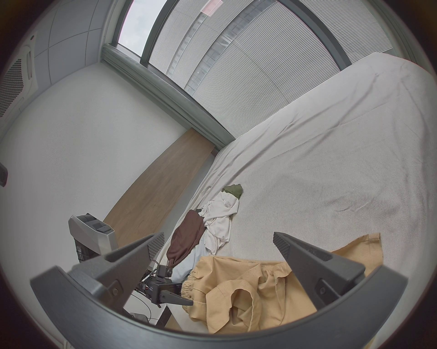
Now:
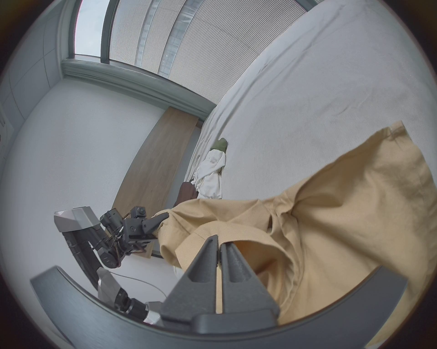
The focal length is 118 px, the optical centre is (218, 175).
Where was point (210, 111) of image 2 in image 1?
[227, 143]
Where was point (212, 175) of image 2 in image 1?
[224, 218]
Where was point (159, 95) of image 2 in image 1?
[185, 115]
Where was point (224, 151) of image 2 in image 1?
[238, 198]
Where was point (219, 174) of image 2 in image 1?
[230, 218]
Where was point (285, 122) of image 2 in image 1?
[299, 199]
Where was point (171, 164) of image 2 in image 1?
[179, 184]
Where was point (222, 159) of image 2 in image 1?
[235, 206]
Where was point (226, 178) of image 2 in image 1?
[236, 225]
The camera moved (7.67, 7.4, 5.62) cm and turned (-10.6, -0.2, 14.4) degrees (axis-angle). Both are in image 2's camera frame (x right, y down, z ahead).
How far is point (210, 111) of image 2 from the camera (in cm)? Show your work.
Match in image 1: (227, 143)
Lens distortion: too large to triangulate
Depth by eye ≈ 123.7 cm
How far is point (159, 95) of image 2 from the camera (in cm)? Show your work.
Match in image 1: (185, 115)
Lens distortion: too large to triangulate
Depth by eye ≈ 105.8 cm
